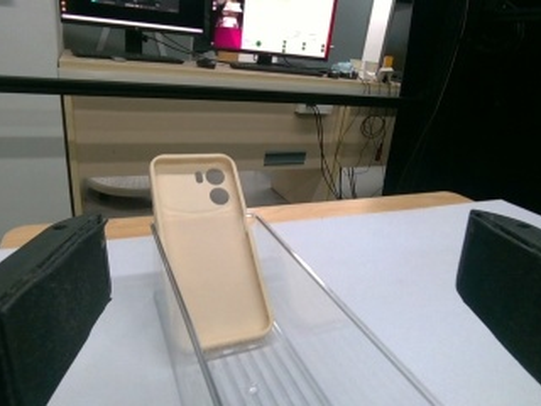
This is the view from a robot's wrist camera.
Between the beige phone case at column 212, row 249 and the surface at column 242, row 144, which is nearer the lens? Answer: The beige phone case at column 212, row 249.
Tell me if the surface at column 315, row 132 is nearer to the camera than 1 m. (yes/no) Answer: No.
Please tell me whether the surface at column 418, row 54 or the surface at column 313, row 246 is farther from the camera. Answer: The surface at column 418, row 54.
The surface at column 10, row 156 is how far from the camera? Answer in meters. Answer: 1.17 m.
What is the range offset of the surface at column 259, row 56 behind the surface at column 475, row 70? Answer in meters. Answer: 0.41 m.
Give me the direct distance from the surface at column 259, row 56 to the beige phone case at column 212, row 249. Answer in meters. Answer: 1.75 m.
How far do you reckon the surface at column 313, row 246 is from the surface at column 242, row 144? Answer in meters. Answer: 1.19 m.
